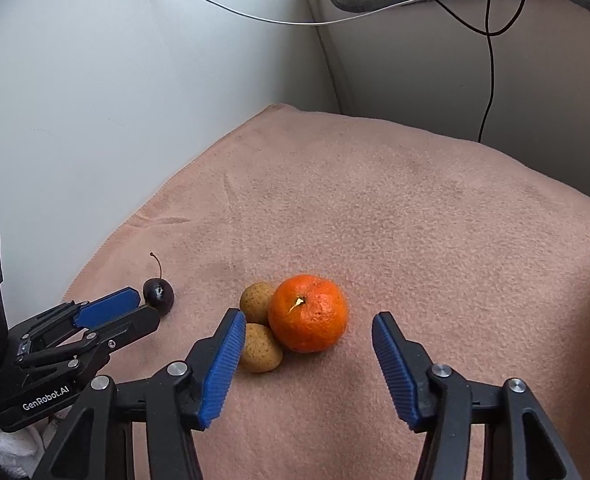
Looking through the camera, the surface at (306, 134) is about 28 cm away.
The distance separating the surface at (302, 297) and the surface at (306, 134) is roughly 21 cm.
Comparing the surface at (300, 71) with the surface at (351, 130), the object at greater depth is the surface at (300, 71).
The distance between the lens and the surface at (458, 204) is 16 cm.
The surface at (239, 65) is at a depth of 30 cm.
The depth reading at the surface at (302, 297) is 13 cm.
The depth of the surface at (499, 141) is 27 cm.
